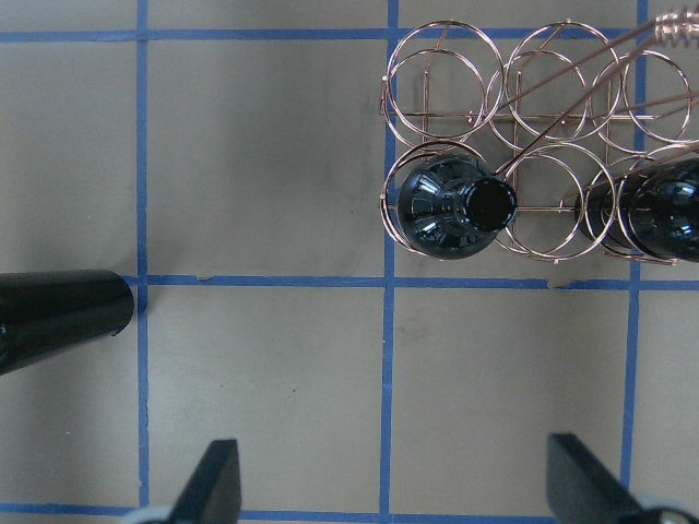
How far ahead along the tool axis is the basket seen at <427, 116> from the TCP, in cm? Just the number. 34.0
To grab the basket seen at <427, 116>, do I steer left or right? right
